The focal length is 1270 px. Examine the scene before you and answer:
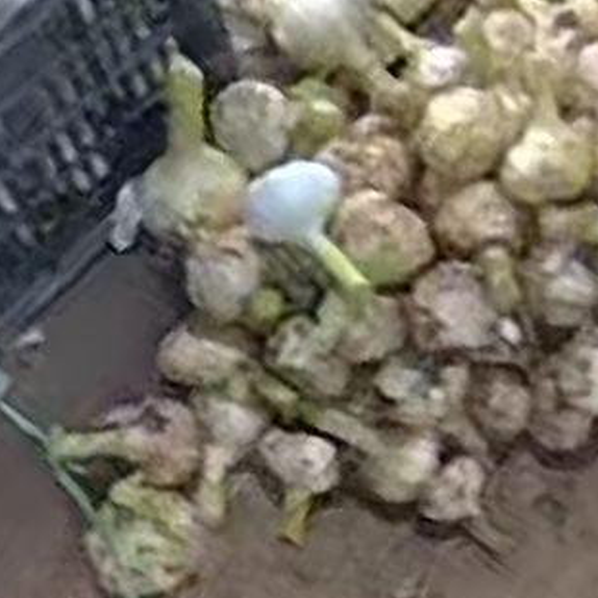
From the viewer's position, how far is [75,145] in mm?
831

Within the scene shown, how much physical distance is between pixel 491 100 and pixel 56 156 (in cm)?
27.3

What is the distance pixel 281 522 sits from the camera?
2.769 ft

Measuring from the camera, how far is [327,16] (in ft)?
2.934

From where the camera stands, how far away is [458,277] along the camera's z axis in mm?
772

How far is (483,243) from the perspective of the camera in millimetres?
800

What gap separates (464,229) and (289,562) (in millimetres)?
246

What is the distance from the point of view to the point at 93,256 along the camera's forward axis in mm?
866

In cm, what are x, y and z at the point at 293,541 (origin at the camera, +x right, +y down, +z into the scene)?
(-0.4, 16.0, 83.8)

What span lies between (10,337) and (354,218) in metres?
0.235

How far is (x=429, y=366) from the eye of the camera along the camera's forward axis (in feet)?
2.563

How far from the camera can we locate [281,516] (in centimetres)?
84.7

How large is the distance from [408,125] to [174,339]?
0.213 metres

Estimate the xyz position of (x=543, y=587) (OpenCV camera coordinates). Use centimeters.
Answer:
(15.5, 18.4, 79.0)

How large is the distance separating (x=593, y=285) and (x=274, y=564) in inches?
10.90

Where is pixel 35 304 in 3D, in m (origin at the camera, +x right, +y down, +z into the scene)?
(-0.169, 0.005, 0.849)

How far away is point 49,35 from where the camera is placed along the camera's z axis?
0.778m

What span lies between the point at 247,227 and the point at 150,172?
9.1 centimetres
